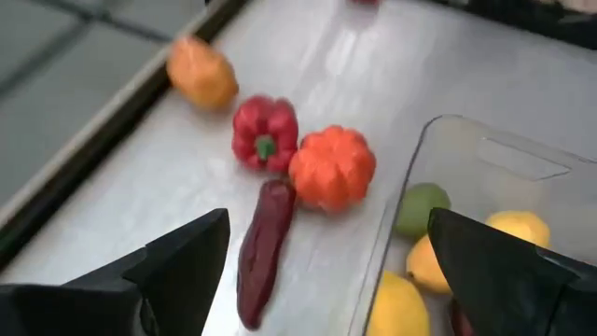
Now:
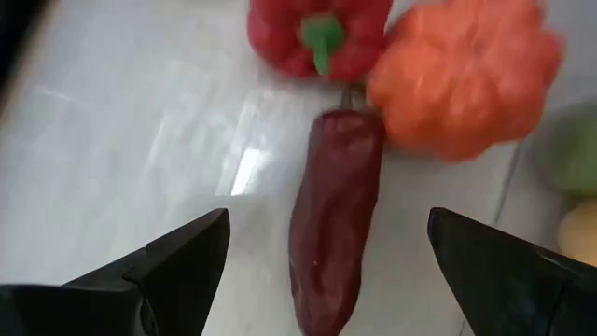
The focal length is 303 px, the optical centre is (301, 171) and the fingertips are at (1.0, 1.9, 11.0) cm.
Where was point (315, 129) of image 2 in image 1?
[261, 192]
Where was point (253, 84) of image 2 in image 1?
[232, 174]
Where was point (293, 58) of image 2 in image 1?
[251, 157]
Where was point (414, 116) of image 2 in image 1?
[305, 180]
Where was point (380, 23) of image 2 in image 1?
[292, 141]
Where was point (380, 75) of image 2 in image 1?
[292, 163]
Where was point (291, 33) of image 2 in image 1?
[251, 144]
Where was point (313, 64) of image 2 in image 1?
[262, 160]
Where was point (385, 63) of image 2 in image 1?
[294, 157]
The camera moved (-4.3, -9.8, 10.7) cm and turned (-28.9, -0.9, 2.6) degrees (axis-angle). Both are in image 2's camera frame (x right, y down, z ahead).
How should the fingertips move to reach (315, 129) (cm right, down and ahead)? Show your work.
Same point in image 1: (261, 192)
Lens distortion: small
With the camera's turn undone = (261, 192) rotated by (28.9, 0.9, -2.6) degrees = (260, 32)
Shift in y = 32 - 129 = -97 px
Pixels from centre = 32 - 171 = -139 px
Depth = (focal length * move down - pixels from centre * move ahead) / shift = (303 * (-9.8) - (-139) * 10.7) / (-97) = (-2969.4 - (-1487.3)) / (-97) = -1482.1 / (-97) = 15.3 cm
Right of the camera = (x - centre x) * depth / focal length = (315 - 301) * 15.3 / 303 = 0.7 cm
Down from the camera = (y - centre y) * depth / focal length = (129 - 171) * 15.3 / 303 = -2.1 cm
From the fingertips = (right, down, depth) - fingertips = (0.7, -2.1, 15.3) - (1.0, 1.9, 11.0) = (-0.3, -4.0, 4.3) cm
Between the fingers? no
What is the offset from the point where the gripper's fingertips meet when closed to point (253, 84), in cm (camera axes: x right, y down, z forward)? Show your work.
Same point in image 1: (232, 174)
Lens distortion: small
With the camera's turn undone = (232, 174) rotated by (28.9, 0.9, -2.6) degrees = (225, 12)
Shift in y = 12 - 84 = -72 px
Pixels from centre = 12 - 171 = -159 px
Depth = (focal length * move down - pixels from centre * move ahead) / shift = (303 * (-9.8) - (-159) * 10.7) / (-72) = (-2969.4 - (-1701.3)) / (-72) = -1268.1 / (-72) = 17.6 cm
Right of the camera = (x - centre x) * depth / focal length = (253 - 301) * 17.6 / 303 = -2.8 cm
Down from the camera = (y - centre y) * depth / focal length = (84 - 171) * 17.6 / 303 = -5.1 cm
From the fingertips = (right, down, depth) - fingertips = (-2.8, -5.1, 17.6) - (1.0, 1.9, 11.0) = (-3.8, -7.0, 6.6) cm
Between the fingers? no
